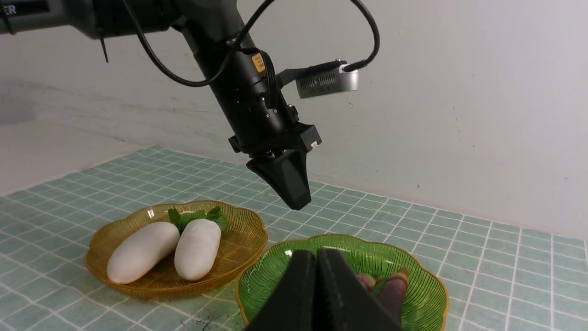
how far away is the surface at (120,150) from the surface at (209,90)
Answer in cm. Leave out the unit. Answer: 31.0
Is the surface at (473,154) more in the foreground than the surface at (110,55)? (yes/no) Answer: yes
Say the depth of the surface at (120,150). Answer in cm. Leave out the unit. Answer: 112.1
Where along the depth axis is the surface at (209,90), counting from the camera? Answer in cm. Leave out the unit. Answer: 102.5
